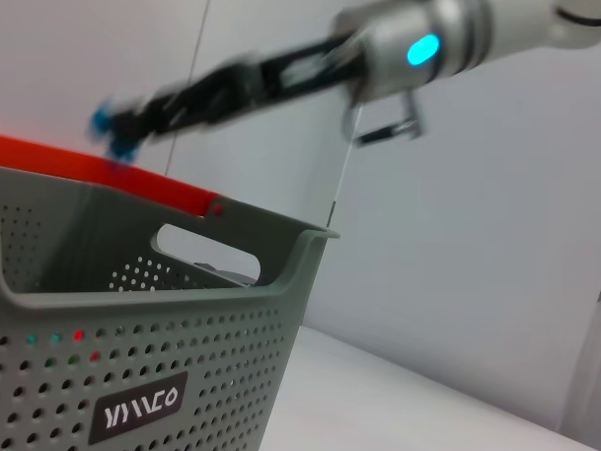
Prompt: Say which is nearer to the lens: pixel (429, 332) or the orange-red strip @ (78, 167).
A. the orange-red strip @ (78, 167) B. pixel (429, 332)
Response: A

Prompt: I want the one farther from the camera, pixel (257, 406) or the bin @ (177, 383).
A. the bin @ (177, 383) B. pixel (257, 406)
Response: B

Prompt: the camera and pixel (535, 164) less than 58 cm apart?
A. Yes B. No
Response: B

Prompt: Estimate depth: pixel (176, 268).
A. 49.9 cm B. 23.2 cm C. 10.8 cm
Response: A

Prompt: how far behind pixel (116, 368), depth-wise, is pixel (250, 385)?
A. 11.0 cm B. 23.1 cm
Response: A

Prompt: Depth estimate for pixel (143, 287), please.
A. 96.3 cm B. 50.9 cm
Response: B

